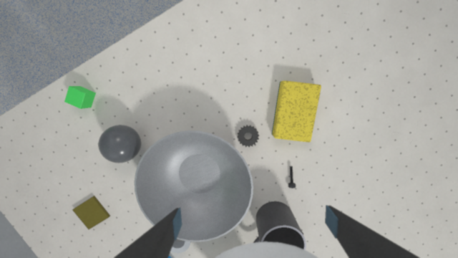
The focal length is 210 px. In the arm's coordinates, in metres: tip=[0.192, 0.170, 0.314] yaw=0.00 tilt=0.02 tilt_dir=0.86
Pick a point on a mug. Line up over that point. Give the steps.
Mug: at (278, 218)
Where the gripper would land: (240, 141)
Gap right in the picture ≈ 0.058 m
Gap up in the picture ≈ -0.127 m
Picture right, in the arm's axes = (cos(yaw), sin(yaw)) = (cos(0.00), sin(0.00)) = (1.000, 0.000)
Picture up, in the arm's axes = (-sin(yaw), cos(yaw)) = (0.000, 1.000)
Move = gap right × picture right + gap up × picture up = 0.058 × (1.000, 0.000) + (-0.127) × (0.000, 1.000) = (0.058, -0.127) m
Target = tip + move = (0.192, 0.170) + (0.058, -0.127) = (0.250, 0.043) m
Length of the move = √(0.058² + (-0.127)²) = 0.140 m
Lined up before moving (within 0.02 m)? 0.140 ≥ 0.02, so no
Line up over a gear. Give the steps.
Gear: at (250, 140)
Where the gripper would land: (240, 141)
Gap right in the picture ≈ 0.018 m
Gap up in the picture ≈ 0.001 m
Picture right, in the arm's axes = (cos(yaw), sin(yaw)) = (cos(0.00), sin(0.00)) = (1.000, 0.000)
Picture up, in the arm's axes = (-sin(yaw), cos(yaw)) = (0.000, 1.000)
Move = gap right × picture right + gap up × picture up = 0.018 × (1.000, 0.000) + 0.001 × (0.000, 1.000) = (0.018, 0.001) m
Target = tip + move = (0.192, 0.170) + (0.018, 0.001) = (0.210, 0.171) m
Length of the move = √(0.018² + 0.001²) = 0.018 m
Lined up before moving (within 0.02 m)? 0.018 < 0.02, so yes
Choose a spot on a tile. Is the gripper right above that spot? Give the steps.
Tile: at (91, 212)
Where the gripper would land: (240, 141)
Gap right in the picture ≈ -0.305 m
Gap up in the picture ≈ -0.138 m
Picture right, in the arm's axes = (cos(yaw), sin(yaw)) = (cos(0.00), sin(0.00)) = (1.000, 0.000)
Picture up, in the arm's axes = (-sin(yaw), cos(yaw)) = (0.000, 1.000)
Move = gap right × picture right + gap up × picture up = -0.305 × (1.000, 0.000) + (-0.138) × (0.000, 1.000) = (-0.305, -0.138) m
Target = tip + move = (0.192, 0.170) + (-0.305, -0.138) = (-0.113, 0.032) m
Length of the move = √((-0.305)² + (-0.138)²) = 0.335 m
Lined up (within 0.02 m)? 0.335 ≥ 0.02, so no
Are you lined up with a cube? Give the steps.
Cube: at (79, 97)
Where the gripper would land: (240, 141)
Gap right in the picture ≈ -0.272 m
Gap up in the picture ≈ 0.092 m
Picture right, in the arm's axes = (cos(yaw), sin(yaw)) = (cos(0.00), sin(0.00)) = (1.000, 0.000)
Picture up, in the arm's axes = (-sin(yaw), cos(yaw)) = (0.000, 1.000)
Move = gap right × picture right + gap up × picture up = -0.272 × (1.000, 0.000) + 0.092 × (0.000, 1.000) = (-0.272, 0.092) m
Target = tip + move = (0.192, 0.170) + (-0.272, 0.092) = (-0.080, 0.262) m
Length of the move = √((-0.272)² + 0.092²) = 0.287 m
Lined up (within 0.02 m)? 0.287 ≥ 0.02, so no
